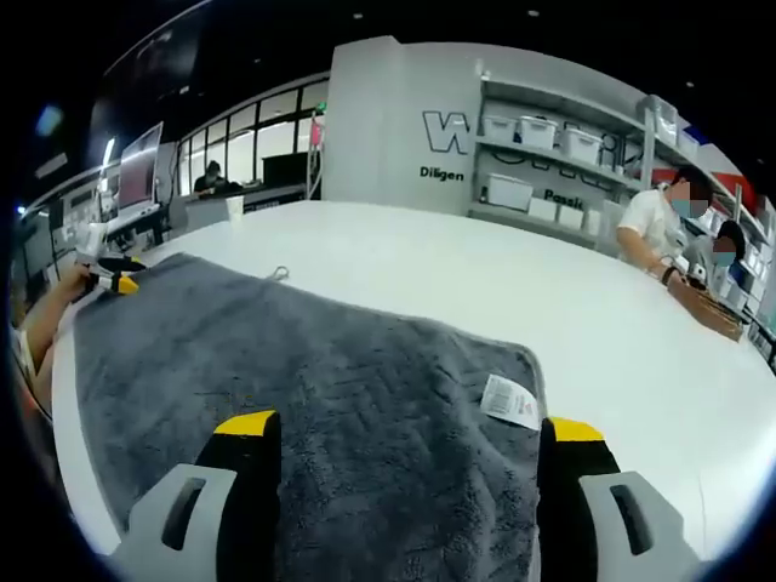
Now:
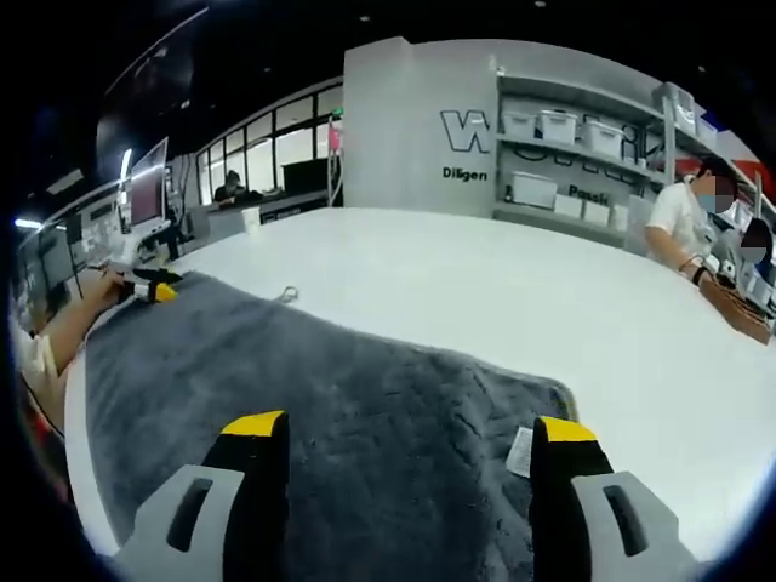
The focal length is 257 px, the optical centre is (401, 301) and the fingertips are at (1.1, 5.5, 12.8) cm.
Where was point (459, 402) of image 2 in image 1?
[438, 356]
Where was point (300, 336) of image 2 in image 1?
[292, 308]
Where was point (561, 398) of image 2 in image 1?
[527, 360]
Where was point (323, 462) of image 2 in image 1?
[320, 405]
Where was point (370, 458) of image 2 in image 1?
[362, 401]
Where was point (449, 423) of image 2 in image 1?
[430, 374]
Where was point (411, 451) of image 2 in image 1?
[398, 397]
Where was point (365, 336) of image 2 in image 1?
[353, 307]
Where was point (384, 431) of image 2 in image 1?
[374, 380]
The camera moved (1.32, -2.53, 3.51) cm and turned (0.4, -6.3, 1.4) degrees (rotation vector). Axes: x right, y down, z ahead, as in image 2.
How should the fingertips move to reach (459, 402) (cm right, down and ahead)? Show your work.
Same point in image 1: (438, 356)
Lens distortion: too large to triangulate
Depth ≈ 17.9 cm
Right of the camera ≈ 4.3 cm
Down from the camera ≈ 7.6 cm
Offset = (right, down, depth) - fingertips = (4.3, 7.6, 17.9) - (1.1, 5.5, 12.8) = (3.2, 2.1, 5.1) cm
Between the fingers? no
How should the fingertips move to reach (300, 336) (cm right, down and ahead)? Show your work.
Same point in image 1: (292, 308)
Lens distortion: small
Corrected for the turn = (292, 308) rotated by (-0.4, 6.3, -1.4) degrees = (324, 312)
Disparity in x = 324 - 300 = 24 px
Pixels from centre = 324 - 401 = -77 px
Depth = (focal length × move right - pixels from centre × move ahead) / disparity = (257 × 1.32 - (-77) × 3.51) / 24 = (339.24 - (-270.27)) / 24 = 609.51 / 24 = 25.4 cm
Right of the camera ≈ -10.7 cm
Down from the camera ≈ 3.7 cm
Offset = (right, down, depth) - fingertips = (-10.7, 3.7, 25.4) - (1.1, 5.5, 12.8) = (-11.8, -1.8, 12.6) cm
Between the fingers? no
